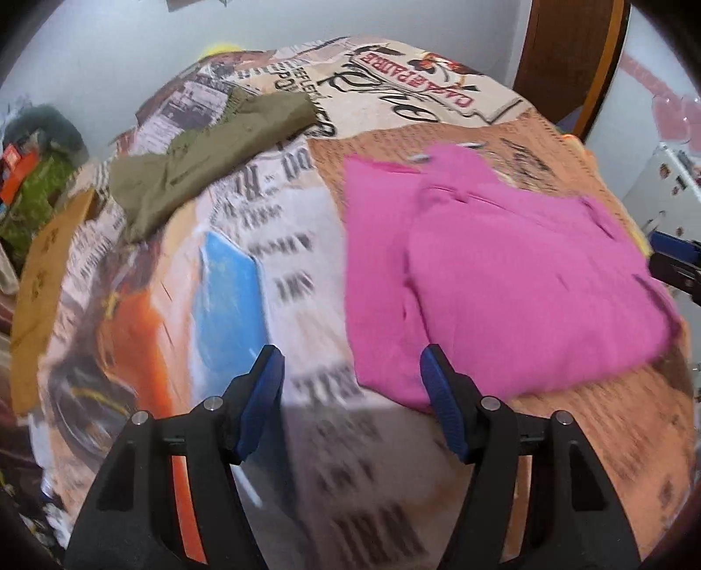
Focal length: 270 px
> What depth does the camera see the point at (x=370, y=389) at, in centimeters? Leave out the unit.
10.9
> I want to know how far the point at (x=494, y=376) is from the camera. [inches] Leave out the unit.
3.9
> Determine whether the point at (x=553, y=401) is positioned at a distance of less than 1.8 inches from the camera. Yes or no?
no
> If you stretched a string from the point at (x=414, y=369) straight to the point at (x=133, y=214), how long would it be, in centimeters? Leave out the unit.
36.1
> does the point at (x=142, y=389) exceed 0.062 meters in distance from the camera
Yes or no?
yes
